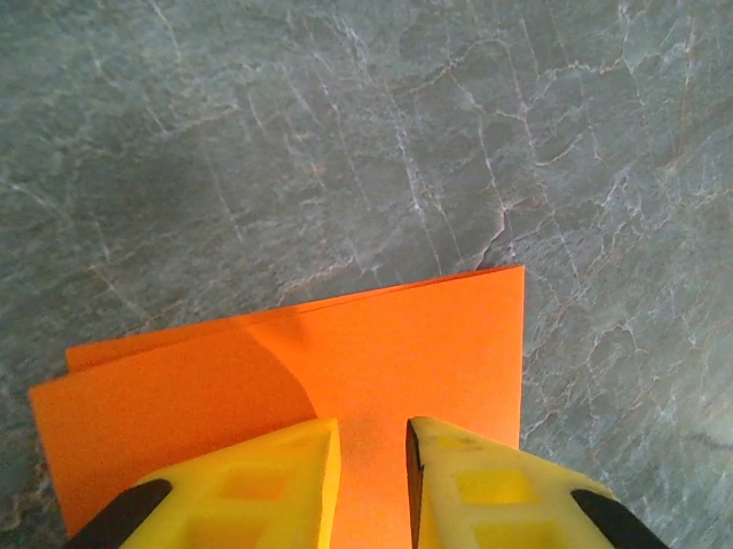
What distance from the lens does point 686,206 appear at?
15.0 cm

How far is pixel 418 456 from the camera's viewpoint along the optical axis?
0.075m

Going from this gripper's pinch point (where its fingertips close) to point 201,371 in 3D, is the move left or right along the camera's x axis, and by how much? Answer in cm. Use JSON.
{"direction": "left", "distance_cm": 2.8}

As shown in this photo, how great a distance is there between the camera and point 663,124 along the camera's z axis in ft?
0.441

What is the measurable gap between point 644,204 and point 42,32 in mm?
151

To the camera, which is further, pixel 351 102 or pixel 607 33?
pixel 607 33

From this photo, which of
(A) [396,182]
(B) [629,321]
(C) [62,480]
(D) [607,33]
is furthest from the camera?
(B) [629,321]

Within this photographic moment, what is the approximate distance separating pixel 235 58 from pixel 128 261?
1.43 inches

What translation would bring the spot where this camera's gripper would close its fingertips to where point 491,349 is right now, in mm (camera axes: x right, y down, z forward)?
(31, -16, 18)

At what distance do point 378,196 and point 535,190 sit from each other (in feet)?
0.151

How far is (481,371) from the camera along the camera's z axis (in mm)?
111

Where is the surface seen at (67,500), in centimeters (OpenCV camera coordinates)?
(-4.6, 3.5, 7.0)

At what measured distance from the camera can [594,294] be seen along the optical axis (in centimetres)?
13.2

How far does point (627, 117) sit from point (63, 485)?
0.153 meters

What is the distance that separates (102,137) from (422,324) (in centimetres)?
6.8

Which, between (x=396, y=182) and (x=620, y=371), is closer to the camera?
(x=396, y=182)

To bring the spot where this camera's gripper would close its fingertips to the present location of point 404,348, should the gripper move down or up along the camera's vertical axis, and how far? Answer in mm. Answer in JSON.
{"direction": "up", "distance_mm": 19}

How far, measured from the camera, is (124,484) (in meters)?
0.072

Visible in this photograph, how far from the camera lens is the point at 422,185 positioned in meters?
0.094

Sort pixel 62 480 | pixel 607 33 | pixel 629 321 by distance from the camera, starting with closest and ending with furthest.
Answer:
1. pixel 62 480
2. pixel 607 33
3. pixel 629 321

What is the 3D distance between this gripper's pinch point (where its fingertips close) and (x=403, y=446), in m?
0.012

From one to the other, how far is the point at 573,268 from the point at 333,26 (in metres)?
0.089

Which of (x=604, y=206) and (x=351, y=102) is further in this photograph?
(x=604, y=206)

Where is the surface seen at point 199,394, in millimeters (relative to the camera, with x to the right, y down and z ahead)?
(-27, 20, 76)

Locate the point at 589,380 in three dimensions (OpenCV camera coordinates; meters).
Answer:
(0.071, 0.033, 0.139)

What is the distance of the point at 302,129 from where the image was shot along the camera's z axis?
0.079 metres

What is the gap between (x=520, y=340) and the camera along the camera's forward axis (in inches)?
4.61
